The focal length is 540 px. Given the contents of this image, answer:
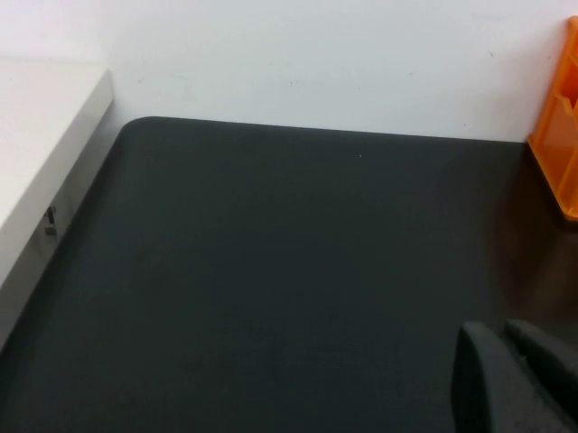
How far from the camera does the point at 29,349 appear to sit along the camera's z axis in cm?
33.1

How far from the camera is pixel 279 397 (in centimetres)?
31.7

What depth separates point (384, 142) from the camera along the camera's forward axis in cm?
54.2

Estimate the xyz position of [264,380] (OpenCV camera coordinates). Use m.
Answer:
(-0.013, 0.093, 0.324)

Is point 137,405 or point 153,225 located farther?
point 153,225

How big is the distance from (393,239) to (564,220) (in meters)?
0.154

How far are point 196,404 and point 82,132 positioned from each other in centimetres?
28.1

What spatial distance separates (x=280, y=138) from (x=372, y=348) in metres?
0.257

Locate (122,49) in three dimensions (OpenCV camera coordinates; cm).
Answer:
(-15.4, -16.5, 51.9)

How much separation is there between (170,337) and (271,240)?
114 millimetres

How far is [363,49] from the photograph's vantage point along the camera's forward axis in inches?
19.98

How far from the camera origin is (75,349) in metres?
0.332

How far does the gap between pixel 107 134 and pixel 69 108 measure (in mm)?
96

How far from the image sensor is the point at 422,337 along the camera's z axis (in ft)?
1.169

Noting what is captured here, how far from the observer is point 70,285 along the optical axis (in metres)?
0.371

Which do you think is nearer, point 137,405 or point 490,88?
point 137,405

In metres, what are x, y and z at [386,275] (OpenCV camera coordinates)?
(0.073, 0.038, 0.398)

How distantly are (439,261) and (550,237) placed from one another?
0.103 metres

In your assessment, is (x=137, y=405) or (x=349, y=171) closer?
(x=137, y=405)

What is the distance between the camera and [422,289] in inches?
15.35

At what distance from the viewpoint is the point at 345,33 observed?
0.499 meters
